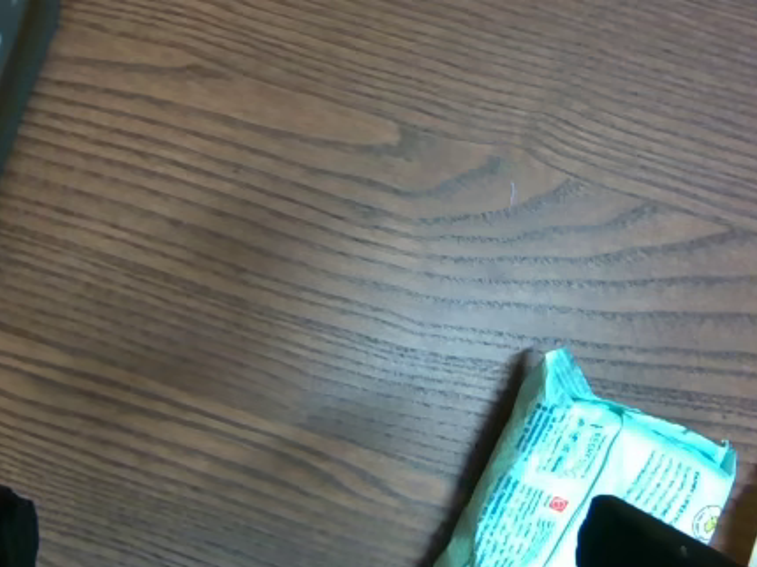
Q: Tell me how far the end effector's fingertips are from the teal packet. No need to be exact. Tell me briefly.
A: Close to 13 centimetres.
